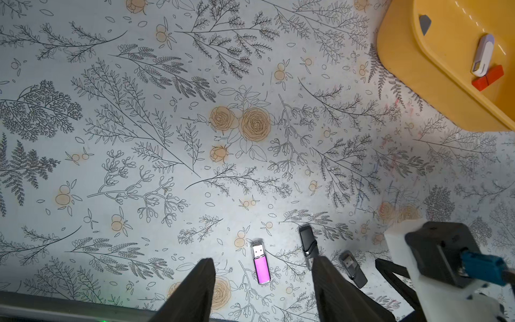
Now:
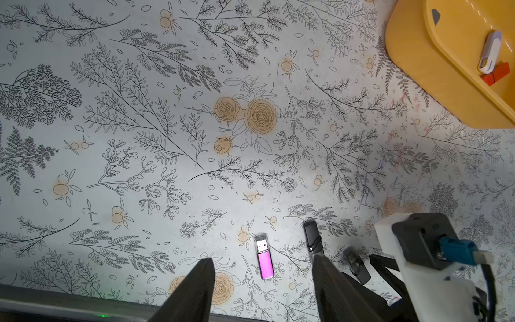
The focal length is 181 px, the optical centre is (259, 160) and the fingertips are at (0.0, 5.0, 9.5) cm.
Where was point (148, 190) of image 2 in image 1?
[146, 198]
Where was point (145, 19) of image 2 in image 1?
[142, 35]
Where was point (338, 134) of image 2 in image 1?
[332, 140]
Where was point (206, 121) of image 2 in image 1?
[202, 130]
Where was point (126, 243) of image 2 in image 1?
[126, 250]
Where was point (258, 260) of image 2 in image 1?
[254, 265]
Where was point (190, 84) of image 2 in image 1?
[186, 95]
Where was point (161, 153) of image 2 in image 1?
[158, 162]
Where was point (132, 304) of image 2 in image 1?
[132, 309]
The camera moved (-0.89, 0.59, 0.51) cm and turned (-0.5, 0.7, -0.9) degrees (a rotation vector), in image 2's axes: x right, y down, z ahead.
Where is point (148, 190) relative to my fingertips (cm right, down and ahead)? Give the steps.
Same point in image 1: (146, 198)
Lens distortion: small
Without the rotation = (146, 198) rotated by (0.5, -0.7, 0.9) degrees = (143, 195)
Shift in x = 143 - 148 = -5 px, too small to triangulate
Depth ~ 19.6 cm
Right of the camera ~ -12.0 cm
Down from the camera ~ 3.0 cm
Offset = (right, down, depth) - fingertips = (-12.0, 3.0, 19.6) - (0.0, 5.0, 9.5) = (-12.0, -2.0, 10.1) cm
Between the fingers? no
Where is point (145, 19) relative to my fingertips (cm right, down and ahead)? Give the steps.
Same point in image 1: (142, 35)
Lens distortion: small, but non-square pixels can throw off triangulation
Depth ~ 18.4 cm
Right of the camera ~ -11.6 cm
Down from the camera ~ -13.4 cm
Offset = (right, down, depth) - fingertips = (-11.6, -13.4, 18.4) - (0.0, 5.0, 9.5) = (-11.6, -18.4, 8.9) cm
Between the fingers? no
